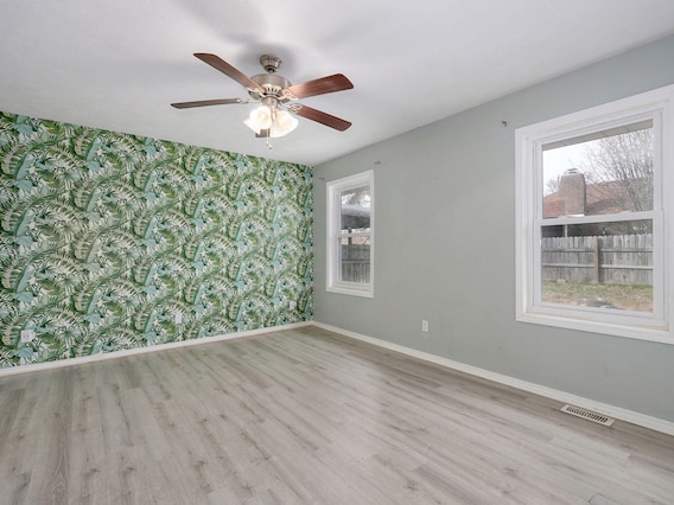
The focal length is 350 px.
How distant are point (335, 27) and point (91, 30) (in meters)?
1.49

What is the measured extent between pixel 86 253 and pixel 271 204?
2.25 meters

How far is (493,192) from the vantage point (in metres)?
3.06

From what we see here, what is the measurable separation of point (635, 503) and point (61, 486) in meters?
2.80

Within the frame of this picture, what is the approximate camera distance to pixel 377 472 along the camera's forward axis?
1841mm

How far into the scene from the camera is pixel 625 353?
2.29 metres

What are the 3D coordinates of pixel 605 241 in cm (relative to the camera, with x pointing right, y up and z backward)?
(202, 8, -250)

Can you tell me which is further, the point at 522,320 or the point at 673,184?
the point at 522,320

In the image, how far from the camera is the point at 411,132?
12.7ft

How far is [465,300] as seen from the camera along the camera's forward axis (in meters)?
3.31

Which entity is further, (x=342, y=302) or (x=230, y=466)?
(x=342, y=302)

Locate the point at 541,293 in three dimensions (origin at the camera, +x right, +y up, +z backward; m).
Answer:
(1.73, -0.35, -2.85)

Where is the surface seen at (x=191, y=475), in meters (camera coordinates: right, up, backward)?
(-0.76, -1.18, -1.87)

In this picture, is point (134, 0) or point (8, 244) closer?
point (134, 0)

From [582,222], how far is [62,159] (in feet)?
16.2

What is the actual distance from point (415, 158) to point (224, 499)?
3.39 metres

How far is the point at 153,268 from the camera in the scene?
4236 millimetres

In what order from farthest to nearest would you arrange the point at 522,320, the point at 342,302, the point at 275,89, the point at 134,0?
the point at 342,302 > the point at 522,320 > the point at 275,89 > the point at 134,0

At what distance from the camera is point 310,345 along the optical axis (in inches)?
171

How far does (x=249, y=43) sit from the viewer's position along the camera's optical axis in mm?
2289

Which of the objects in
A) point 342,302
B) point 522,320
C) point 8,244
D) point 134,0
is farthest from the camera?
point 342,302

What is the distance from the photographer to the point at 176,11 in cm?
201

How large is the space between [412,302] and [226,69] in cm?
288
